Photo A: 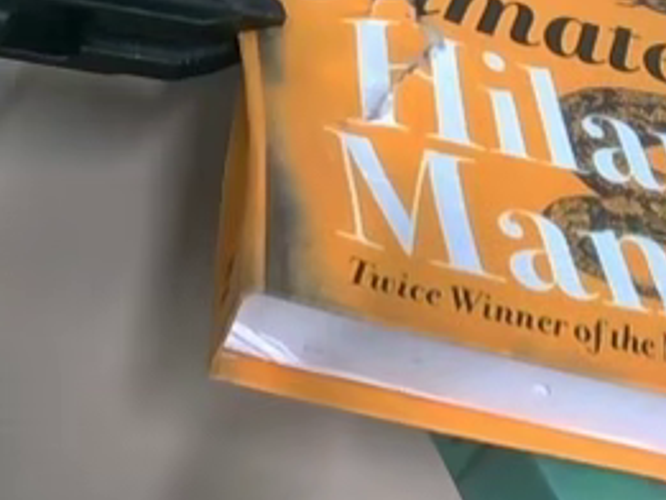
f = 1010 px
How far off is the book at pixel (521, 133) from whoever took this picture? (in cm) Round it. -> About 25 cm
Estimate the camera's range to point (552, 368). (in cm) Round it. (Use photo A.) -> About 21 cm
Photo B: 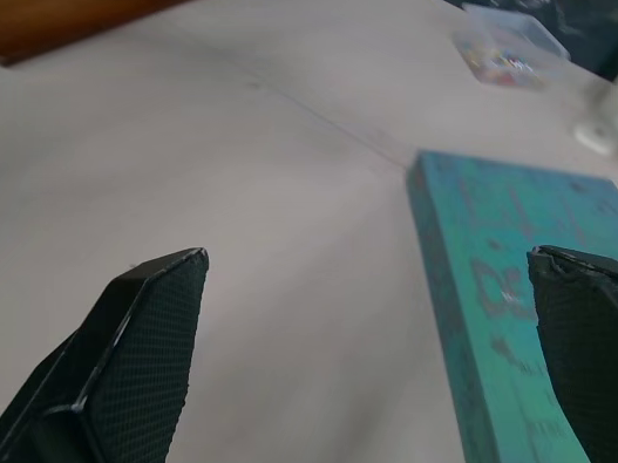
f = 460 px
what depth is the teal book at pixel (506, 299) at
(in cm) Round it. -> About 25 cm
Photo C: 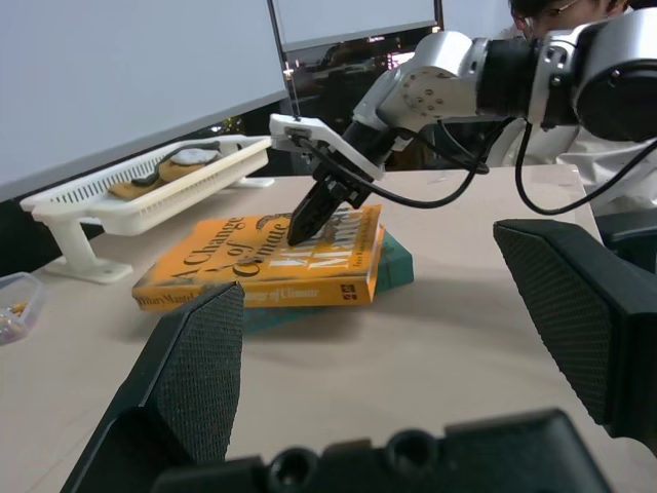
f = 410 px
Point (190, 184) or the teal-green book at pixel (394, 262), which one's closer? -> The teal-green book at pixel (394, 262)
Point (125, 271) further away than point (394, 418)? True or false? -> True
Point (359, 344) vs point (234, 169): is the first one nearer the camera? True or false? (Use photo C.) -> True
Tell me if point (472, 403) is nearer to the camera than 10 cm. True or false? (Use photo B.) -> False
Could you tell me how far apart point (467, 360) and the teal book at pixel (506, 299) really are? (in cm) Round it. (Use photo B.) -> About 4 cm
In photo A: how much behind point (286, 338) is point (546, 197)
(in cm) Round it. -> About 3 cm
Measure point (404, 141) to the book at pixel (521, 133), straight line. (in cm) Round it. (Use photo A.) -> About 3 cm
